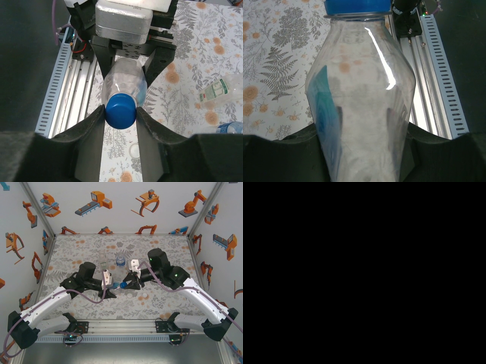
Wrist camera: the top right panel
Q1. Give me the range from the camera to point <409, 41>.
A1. 40.9 centimeters

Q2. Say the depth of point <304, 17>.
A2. 43.5 centimeters

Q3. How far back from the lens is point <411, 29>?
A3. 40.1 centimeters

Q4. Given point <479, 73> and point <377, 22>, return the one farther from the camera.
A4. point <479, 73>

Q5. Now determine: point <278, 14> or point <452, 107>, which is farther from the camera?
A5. point <278, 14>

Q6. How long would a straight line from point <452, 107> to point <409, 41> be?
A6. 20.4 centimeters

